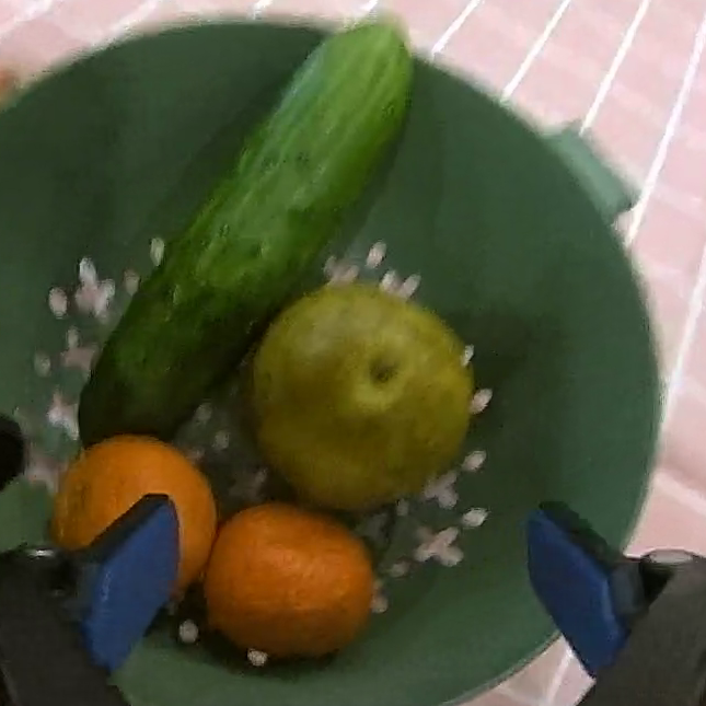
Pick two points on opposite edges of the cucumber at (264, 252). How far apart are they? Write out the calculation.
Actual span ~ 3.5 cm
Edges: (202, 206), (303, 281)
Span in the image = sqrt((303 - 202)**2 + (281 - 206)**2) = 126 px
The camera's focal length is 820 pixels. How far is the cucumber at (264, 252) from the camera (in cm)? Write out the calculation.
Distance = focal length * actual span / span in the image = 820 * 3.5 / 126 = 22.8 cm
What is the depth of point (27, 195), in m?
0.221
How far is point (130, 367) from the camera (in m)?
0.223
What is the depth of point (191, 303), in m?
0.219
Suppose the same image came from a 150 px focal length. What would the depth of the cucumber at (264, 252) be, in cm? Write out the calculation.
Distance = focal length * actual span / span in the image = 150 * 3.5 / 126 = 4.2 cm
